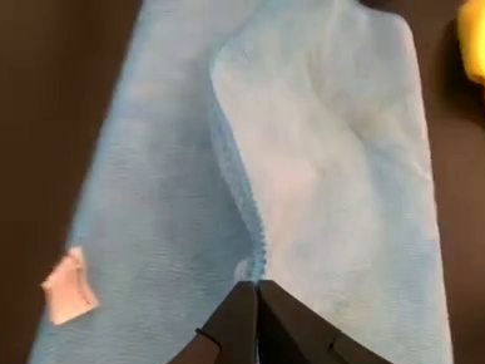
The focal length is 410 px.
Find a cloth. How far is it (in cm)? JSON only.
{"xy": [261, 181], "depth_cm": 18.5}
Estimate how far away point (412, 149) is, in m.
0.22
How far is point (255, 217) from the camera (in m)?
0.17
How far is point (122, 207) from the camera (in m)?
0.19
